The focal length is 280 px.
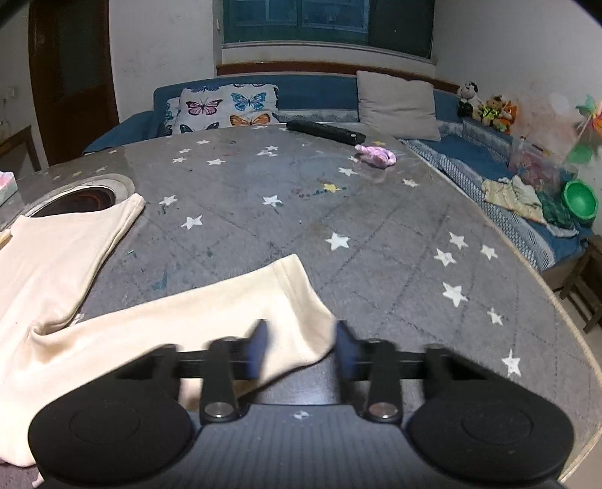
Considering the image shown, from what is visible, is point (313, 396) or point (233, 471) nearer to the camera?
point (233, 471)

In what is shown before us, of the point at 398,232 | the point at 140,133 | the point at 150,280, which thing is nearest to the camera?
the point at 150,280

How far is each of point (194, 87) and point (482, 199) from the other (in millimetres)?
1730

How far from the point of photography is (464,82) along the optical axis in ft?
5.659

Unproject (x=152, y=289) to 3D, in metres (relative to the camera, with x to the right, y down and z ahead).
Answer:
(-0.116, 0.022, 0.196)

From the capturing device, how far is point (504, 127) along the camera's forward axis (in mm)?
1412

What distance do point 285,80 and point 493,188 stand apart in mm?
1353

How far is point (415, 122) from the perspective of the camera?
1591 millimetres

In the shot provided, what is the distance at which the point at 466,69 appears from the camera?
1.637 meters

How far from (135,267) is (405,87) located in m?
1.973

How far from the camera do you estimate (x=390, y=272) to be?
0.216 m

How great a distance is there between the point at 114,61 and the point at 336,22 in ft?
6.222

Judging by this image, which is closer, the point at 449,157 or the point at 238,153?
the point at 238,153

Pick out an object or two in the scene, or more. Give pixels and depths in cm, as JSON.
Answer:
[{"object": "sleeve", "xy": [240, 312], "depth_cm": 16.9}]

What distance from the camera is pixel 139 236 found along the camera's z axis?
248 millimetres

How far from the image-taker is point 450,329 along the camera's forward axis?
17.4 cm

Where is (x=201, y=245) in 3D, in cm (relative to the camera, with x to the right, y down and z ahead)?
(-8.8, -1.3, 23.6)

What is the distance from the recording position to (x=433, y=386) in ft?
0.213
